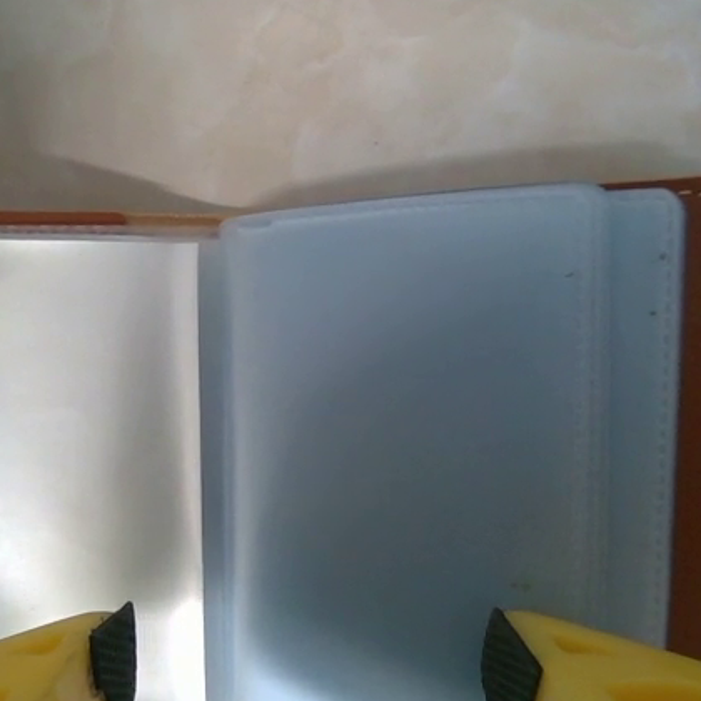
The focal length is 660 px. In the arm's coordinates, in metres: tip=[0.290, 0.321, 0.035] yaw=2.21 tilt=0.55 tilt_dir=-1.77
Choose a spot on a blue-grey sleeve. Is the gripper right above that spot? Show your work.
Blue-grey sleeve: at (421, 473)
Where the gripper would land: (326, 624)
Gap right in the picture: about 0.014 m
Gap up in the picture: about 0.024 m
Picture right, in the arm's axes = (cos(yaw), sin(yaw)) = (cos(2.21), sin(2.21)) = (-0.597, 0.803)
Picture up, in the arm's axes = (-sin(yaw), cos(yaw)) = (-0.803, -0.597)
Move = gap right * picture right + gap up * picture up = 0.014 * (-0.597, 0.803) + 0.024 * (-0.803, -0.597) = (-0.028, -0.003) m
New position = tip + move = (0.290, 0.321) + (-0.028, -0.003) = (0.262, 0.318) m
Length of the move = sqrt((-0.028)^2 + (-0.003)^2) = 0.028 m
Lined up (within 0.02 m)? 0.028 >= 0.02, so no
